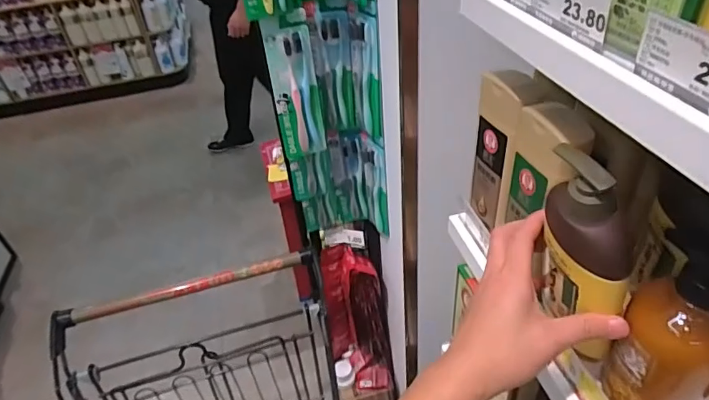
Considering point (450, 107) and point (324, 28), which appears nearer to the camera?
point (450, 107)

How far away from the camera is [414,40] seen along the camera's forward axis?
615 millimetres

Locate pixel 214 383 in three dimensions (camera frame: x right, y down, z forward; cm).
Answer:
(-24.5, 32.0, 84.0)

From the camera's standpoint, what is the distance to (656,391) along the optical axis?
38.0 cm

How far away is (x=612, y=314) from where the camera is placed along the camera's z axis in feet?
1.21

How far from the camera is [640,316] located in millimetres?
365

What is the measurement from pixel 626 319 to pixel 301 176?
60.5 cm

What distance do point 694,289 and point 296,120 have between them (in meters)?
0.59

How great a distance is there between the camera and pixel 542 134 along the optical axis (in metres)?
0.43

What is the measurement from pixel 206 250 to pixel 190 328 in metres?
0.37

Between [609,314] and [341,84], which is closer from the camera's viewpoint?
[609,314]

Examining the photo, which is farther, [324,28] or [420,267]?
[420,267]

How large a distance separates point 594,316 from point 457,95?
354 millimetres

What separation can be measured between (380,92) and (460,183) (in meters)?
0.20

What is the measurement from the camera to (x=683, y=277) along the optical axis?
338 millimetres

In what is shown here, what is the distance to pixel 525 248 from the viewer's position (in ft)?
1.30

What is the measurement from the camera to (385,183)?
2.955 feet

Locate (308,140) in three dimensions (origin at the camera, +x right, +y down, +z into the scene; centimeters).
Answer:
(-7.7, -9.9, 80.6)

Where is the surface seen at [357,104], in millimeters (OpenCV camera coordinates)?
(5, -166, 832)

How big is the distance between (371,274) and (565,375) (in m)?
0.65

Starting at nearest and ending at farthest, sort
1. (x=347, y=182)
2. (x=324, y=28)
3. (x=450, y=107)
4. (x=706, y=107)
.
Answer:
(x=706, y=107) < (x=450, y=107) < (x=324, y=28) < (x=347, y=182)

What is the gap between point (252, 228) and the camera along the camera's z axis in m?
2.35

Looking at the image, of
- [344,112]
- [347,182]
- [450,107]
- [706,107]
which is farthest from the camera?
[347,182]
